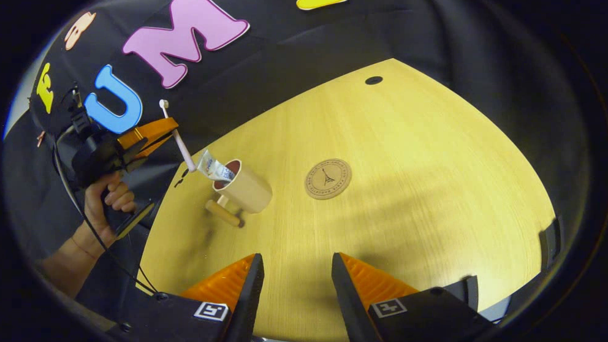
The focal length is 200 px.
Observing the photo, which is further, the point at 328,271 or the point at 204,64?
the point at 204,64

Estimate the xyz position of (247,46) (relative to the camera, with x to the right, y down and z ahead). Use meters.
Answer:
(-0.160, -0.432, 0.467)

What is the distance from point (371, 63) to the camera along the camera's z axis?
1.835 ft

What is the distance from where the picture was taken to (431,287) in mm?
141

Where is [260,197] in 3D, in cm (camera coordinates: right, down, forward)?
(-8.0, 5.6, 35.5)

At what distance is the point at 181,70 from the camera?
1.557 feet

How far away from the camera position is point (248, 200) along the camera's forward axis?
1.111ft

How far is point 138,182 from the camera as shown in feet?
2.719

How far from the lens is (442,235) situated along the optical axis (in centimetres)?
17.7

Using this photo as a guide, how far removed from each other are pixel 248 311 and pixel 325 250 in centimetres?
18.8

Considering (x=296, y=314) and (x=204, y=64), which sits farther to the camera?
(x=204, y=64)

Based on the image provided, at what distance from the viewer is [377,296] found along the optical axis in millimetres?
79

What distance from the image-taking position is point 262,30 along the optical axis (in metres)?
0.428

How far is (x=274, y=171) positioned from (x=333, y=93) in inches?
12.92

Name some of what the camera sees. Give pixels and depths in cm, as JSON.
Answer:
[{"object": "cup", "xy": [243, 189], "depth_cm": 32.5}, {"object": "coaster", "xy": [328, 178], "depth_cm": 33.7}]

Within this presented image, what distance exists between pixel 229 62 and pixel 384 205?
0.615 m

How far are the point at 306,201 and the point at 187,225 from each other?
0.389 meters

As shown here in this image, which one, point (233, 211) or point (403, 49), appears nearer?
point (233, 211)
